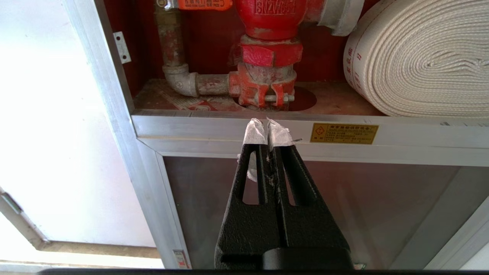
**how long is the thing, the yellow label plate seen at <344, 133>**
I'd guess 9.4cm.

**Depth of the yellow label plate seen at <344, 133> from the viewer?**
It's 36.8cm away.

